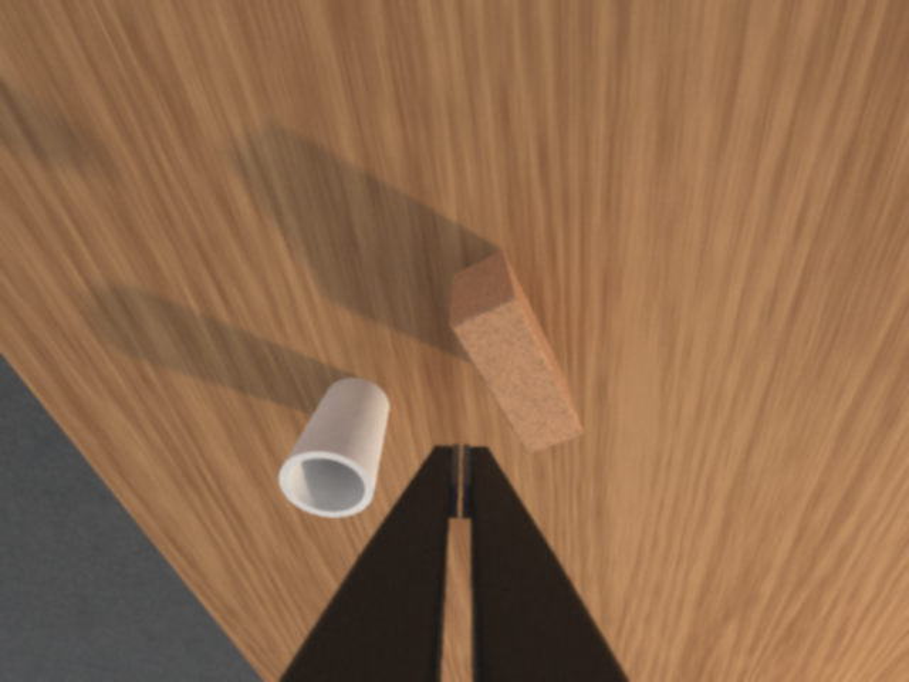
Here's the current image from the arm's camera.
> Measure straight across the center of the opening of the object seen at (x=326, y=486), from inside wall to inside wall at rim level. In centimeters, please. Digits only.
2.7
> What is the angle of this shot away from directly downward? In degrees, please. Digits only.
29
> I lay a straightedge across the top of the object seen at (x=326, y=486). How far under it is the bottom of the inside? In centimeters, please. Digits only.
4.1
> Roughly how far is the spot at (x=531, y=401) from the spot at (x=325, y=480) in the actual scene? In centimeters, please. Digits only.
9.0
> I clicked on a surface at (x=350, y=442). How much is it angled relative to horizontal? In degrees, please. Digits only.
87
